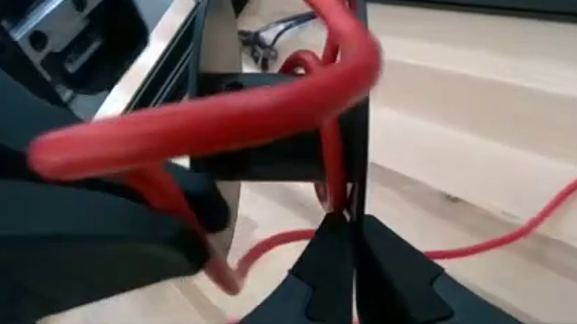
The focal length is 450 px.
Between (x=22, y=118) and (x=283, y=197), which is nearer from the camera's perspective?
(x=22, y=118)

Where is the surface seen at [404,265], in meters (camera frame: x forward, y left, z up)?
(0.074, -0.020, -0.017)

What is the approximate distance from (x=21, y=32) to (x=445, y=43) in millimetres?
297

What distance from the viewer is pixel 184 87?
1.772 ft

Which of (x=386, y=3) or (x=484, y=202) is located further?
(x=386, y=3)

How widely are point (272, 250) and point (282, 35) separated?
0.234m

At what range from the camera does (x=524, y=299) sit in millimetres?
234

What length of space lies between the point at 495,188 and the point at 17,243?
26.3 centimetres

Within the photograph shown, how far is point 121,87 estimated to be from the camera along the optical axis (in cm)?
62.0

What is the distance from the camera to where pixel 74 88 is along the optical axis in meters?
0.153

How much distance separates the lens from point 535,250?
24.1 cm

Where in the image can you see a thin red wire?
[219, 116]

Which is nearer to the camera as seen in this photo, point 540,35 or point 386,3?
point 540,35

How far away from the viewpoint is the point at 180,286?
401 mm

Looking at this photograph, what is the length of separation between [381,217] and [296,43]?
0.723ft

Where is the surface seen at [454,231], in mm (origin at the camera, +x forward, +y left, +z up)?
(274, -104, -44)

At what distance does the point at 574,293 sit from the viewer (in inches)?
8.71

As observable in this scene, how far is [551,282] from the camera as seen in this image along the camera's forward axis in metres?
0.230
